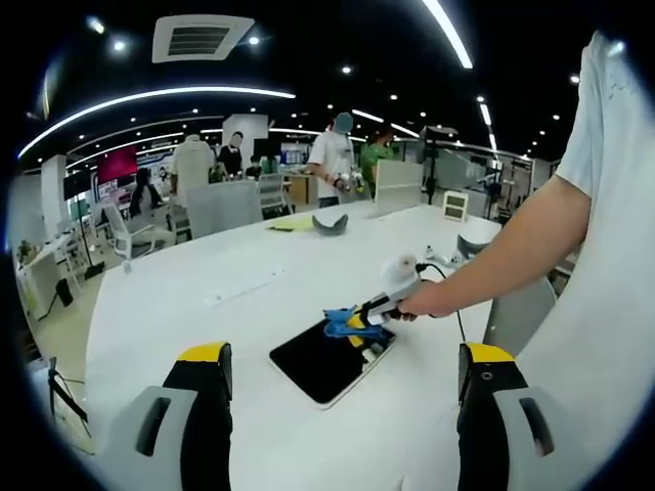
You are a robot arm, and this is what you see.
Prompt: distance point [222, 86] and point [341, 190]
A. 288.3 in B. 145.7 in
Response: B.

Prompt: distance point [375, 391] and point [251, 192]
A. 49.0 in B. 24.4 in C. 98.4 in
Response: A.

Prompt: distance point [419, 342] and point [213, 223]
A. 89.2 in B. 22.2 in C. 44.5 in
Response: C.

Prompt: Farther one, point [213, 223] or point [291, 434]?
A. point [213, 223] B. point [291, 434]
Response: A.

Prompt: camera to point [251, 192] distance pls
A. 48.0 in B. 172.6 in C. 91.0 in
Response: A.

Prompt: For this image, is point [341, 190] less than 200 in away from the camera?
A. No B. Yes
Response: B.

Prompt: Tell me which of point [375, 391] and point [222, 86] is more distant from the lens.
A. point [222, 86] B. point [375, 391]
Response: A.

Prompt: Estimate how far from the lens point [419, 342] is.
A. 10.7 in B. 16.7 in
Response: B.

